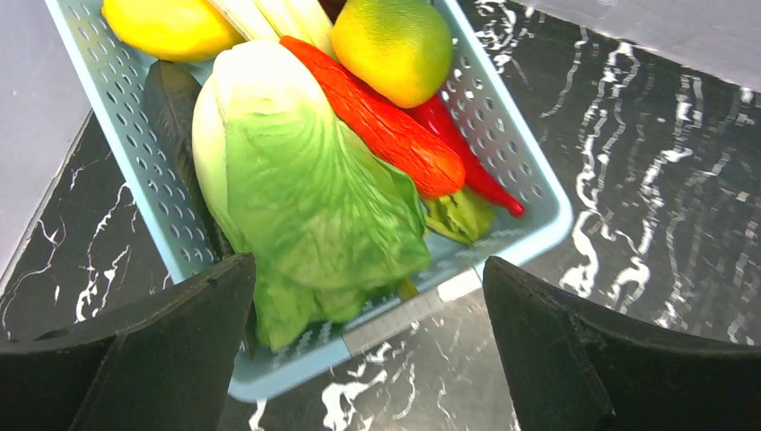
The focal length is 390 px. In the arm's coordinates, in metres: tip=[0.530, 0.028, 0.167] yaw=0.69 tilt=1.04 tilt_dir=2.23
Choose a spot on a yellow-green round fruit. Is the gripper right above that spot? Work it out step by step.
Yellow-green round fruit: at (392, 36)
Going straight down, the gripper lands at: (365, 269)
Gap right in the image ≈ 0.014 m
Gap up in the image ≈ 0.123 m
Image right, in the arm's axes = (cos(yaw), sin(yaw)) = (cos(0.69), sin(0.69)) = (0.771, 0.637)
Image up, in the arm's axes = (-sin(yaw), cos(yaw)) = (-0.637, 0.771)
Move = gap right × image right + gap up × image up = 0.014 × (0.771, 0.637) + 0.123 × (-0.637, 0.771) = (-0.068, 0.104) m
New position = tip + move = (0.530, 0.028) + (-0.068, 0.104) = (0.462, 0.132) m
Distance to move = √((-0.068)² + 0.104²) = 0.124 m
Lined up (within 0.02 m)? 0.124 ≥ 0.02, so no
